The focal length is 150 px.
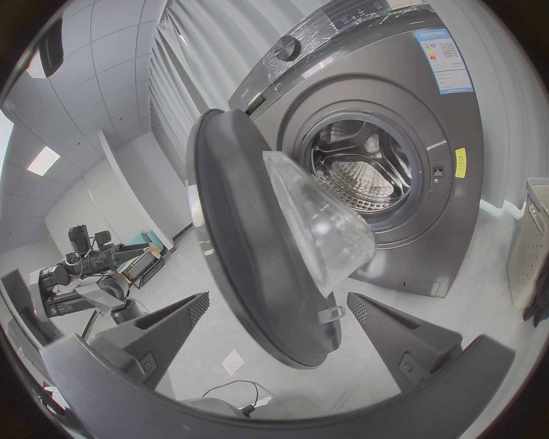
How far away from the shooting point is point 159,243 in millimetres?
2209

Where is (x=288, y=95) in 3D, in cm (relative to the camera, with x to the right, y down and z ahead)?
(3.3, -28.7, 28.2)

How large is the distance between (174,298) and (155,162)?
3.134 meters

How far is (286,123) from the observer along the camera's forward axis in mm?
345

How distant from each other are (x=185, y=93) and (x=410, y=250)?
1936mm

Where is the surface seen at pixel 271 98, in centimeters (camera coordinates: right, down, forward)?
(-0.9, -30.7, 31.0)

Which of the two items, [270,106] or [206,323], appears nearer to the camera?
[270,106]

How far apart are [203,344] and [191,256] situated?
136.9cm

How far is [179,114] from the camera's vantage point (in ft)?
4.265

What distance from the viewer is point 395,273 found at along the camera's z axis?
384 millimetres

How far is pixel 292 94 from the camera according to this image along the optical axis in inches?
10.84

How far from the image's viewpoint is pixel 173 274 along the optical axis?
5.188ft

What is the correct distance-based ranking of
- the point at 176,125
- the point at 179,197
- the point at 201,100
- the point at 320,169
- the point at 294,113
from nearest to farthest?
1. the point at 294,113
2. the point at 320,169
3. the point at 201,100
4. the point at 176,125
5. the point at 179,197

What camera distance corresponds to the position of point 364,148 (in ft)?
1.602

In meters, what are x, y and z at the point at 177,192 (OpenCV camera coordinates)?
(-2.241, -0.638, 3.039)

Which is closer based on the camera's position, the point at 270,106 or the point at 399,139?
the point at 399,139

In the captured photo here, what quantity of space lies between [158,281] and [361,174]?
8.004 ft

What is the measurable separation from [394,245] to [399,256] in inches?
1.65

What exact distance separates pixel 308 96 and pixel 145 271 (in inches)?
110.18

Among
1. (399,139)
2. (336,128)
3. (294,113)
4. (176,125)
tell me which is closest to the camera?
(399,139)

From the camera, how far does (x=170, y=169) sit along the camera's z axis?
115.22 inches

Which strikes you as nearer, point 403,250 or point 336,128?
point 403,250

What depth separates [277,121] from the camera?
0.351 m
